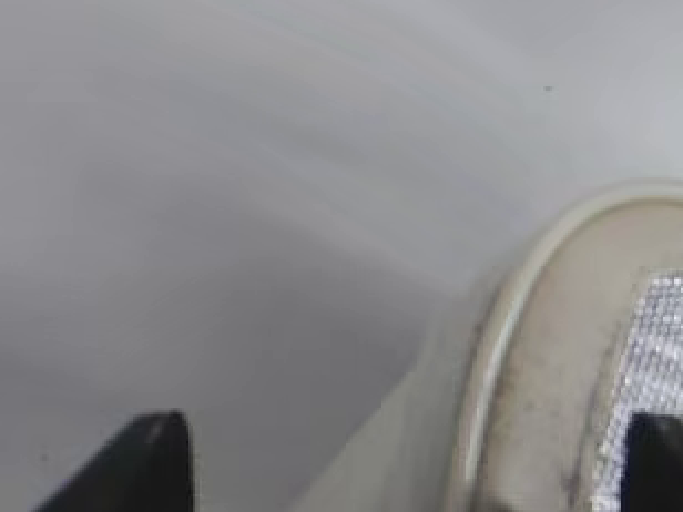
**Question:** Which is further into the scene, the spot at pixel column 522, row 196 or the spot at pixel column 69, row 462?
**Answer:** The spot at pixel column 522, row 196.

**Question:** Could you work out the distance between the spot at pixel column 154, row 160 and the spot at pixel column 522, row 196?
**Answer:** 0.111 meters.

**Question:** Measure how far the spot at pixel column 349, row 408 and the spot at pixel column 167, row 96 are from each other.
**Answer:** 0.109 meters.

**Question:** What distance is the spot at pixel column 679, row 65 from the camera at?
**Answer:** 0.365 meters.

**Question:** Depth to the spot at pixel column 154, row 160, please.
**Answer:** 0.318 meters.

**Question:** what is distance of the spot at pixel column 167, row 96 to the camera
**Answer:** 0.327 meters.

